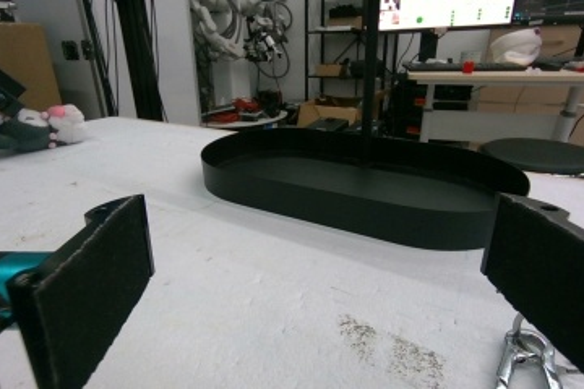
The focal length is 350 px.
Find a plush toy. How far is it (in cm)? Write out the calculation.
Pixel: (36, 132)
Endpoints: (26, 109), (30, 151)
Apparent size = sqrt((30 - 26)**2 + (151 - 109)**2) = 42 px
Actual size ~ 5.7 cm
Distance from the camera = focal length * actual size / apparent size = 350 * 5.7 / 42 = 47.5 cm
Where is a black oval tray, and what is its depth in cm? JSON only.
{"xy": [435, 179], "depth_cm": 34.8}
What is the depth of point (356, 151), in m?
0.395
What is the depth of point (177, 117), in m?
2.539
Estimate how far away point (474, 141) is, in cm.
173.8
